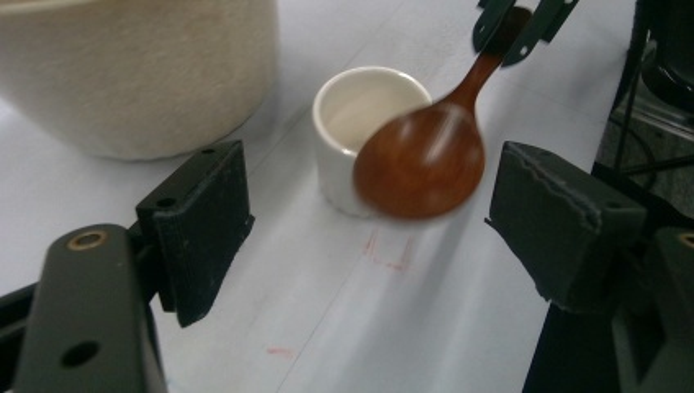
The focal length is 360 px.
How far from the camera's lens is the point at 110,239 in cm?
7.0

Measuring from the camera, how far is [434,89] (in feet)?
0.932

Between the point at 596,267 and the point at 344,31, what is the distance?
29.1 cm

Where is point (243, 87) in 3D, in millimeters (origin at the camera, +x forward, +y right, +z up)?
(216, -64, 67)

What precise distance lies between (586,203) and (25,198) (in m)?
0.299

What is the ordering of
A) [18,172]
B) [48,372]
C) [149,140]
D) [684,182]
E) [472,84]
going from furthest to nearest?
[684,182]
[18,172]
[149,140]
[472,84]
[48,372]

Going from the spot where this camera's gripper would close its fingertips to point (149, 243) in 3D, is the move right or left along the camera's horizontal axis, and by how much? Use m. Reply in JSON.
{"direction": "left", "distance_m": 0.046}

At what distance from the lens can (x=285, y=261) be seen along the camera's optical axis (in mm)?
215

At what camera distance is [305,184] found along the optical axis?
0.788 feet

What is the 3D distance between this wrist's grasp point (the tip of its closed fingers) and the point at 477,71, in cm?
9.9

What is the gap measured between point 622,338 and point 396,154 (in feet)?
0.325

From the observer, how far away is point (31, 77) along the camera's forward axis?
0.506 ft

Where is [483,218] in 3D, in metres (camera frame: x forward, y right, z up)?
(0.232, 0.089, -0.014)

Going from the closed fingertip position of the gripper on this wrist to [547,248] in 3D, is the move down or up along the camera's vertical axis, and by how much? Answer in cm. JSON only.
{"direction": "down", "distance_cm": 1.7}

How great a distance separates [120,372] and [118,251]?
2.8 cm

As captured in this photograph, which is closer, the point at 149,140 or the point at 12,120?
the point at 149,140

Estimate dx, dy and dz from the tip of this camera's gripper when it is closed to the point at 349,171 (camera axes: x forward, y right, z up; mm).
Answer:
(72, -4, 8)

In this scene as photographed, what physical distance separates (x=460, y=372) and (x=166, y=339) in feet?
0.521

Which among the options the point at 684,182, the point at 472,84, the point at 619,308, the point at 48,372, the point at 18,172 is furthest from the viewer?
the point at 684,182

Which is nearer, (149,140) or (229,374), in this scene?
(229,374)

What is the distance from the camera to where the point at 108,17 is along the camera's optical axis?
0.138m

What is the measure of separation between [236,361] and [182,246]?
0.138m

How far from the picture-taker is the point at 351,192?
0.655 feet

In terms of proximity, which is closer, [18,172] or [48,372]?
[48,372]

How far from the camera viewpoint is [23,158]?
240 mm

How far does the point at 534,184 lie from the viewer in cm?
9.0

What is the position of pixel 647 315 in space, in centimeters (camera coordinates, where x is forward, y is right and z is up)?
(6.7, 5.7, -2.2)
